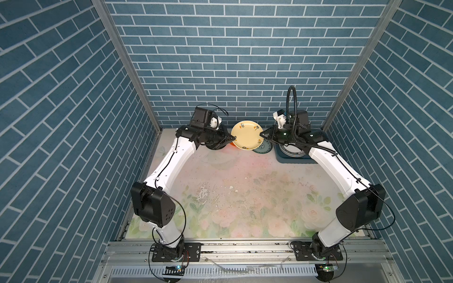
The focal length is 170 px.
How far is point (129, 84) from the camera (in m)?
0.956
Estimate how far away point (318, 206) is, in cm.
89.4
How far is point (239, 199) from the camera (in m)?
0.909
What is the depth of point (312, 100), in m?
1.111
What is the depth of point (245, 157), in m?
1.092
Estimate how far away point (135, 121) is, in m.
1.001
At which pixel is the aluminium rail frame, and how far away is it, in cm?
(375, 263), 72.8 cm
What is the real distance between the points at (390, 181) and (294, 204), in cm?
42.1
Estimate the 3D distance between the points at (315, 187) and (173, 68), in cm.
101.9
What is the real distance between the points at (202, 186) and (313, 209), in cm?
59.5
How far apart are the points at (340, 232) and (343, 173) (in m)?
0.203
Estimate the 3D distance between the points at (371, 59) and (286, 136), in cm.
63.6
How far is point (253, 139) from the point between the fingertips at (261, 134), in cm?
4.4
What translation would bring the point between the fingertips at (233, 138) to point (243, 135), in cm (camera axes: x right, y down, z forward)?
4.4, -1.6, 0.8
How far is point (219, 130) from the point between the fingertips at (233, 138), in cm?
10.1
